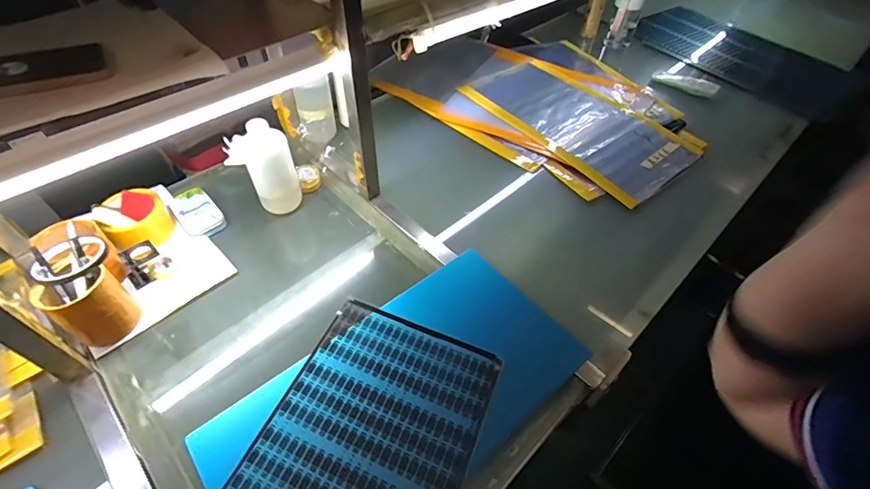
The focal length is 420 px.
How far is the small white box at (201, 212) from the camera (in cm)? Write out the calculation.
Endpoints: (181, 192), (213, 235)
True span ≈ 9.5 cm
Span in the image = sqrt((213 - 181)^2 + (235 - 192)^2) = 54 px
Distance from the camera = focal length * true span / span in the image = 420 * 9.5 / 54 = 73.9 cm
